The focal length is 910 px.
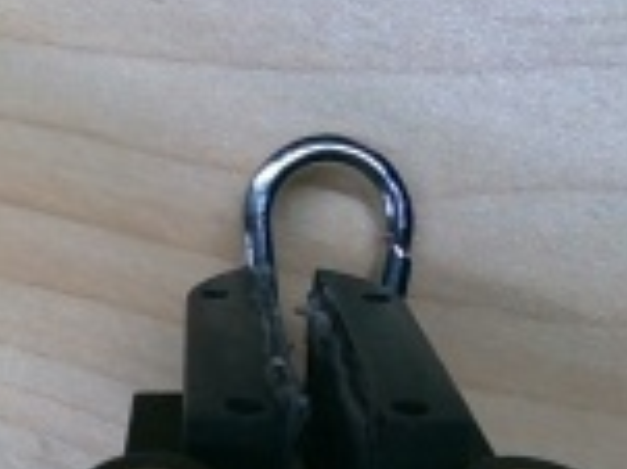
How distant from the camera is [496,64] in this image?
12.0 centimetres

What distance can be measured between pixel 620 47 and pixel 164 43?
5.8 cm

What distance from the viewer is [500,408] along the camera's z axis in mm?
115

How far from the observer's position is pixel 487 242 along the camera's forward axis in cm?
11.7

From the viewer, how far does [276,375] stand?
8.1 cm

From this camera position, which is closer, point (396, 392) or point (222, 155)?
point (396, 392)

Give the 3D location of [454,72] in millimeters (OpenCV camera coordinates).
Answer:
(17, -20, 120)

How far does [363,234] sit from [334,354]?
3.3cm

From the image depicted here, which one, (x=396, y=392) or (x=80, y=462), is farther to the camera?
(x=80, y=462)

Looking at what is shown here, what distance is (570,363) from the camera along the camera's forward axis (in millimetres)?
116

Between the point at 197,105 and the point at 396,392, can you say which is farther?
the point at 197,105

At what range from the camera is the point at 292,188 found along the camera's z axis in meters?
0.118

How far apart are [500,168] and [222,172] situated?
35 millimetres

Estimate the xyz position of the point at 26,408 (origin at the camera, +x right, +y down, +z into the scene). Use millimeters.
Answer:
(-38, 23, 115)

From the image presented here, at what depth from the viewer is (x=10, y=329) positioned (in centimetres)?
11.6

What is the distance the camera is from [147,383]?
0.378ft

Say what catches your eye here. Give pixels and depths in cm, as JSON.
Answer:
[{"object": "small metal clasp", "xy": [330, 209], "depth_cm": 11.8}]
